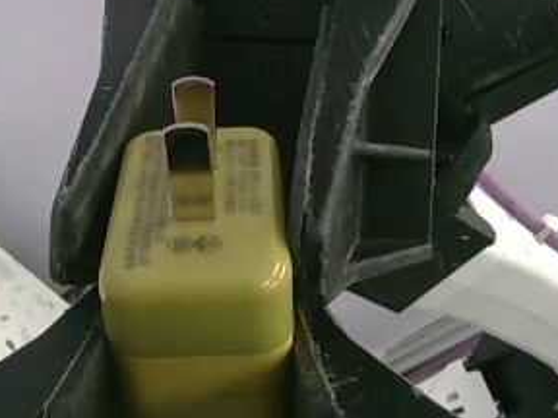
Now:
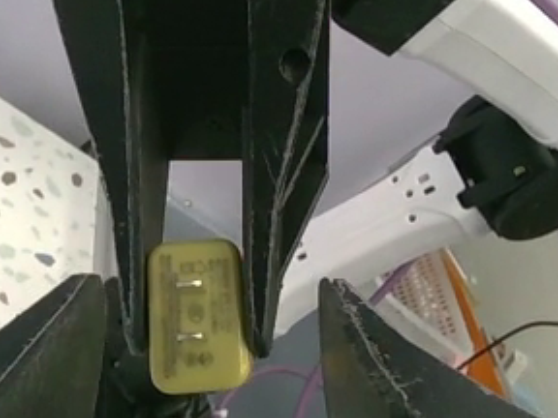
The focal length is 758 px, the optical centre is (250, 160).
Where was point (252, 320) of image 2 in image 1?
moved
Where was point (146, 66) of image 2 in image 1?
moved
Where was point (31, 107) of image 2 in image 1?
[16, 248]
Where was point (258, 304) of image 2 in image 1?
moved
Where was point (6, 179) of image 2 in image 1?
out of view
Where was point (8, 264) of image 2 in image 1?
out of view
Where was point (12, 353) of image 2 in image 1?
on the gripper
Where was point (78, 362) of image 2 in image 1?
on the gripper
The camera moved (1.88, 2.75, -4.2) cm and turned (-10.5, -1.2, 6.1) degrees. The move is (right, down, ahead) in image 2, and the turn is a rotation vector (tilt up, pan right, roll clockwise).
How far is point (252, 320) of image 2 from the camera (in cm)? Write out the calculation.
In image 1: it moved, so can't triangulate
Depth ≈ 20.4 cm
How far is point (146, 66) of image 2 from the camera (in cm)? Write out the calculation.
In image 1: it moved, so can't triangulate
Depth ≈ 22.7 cm
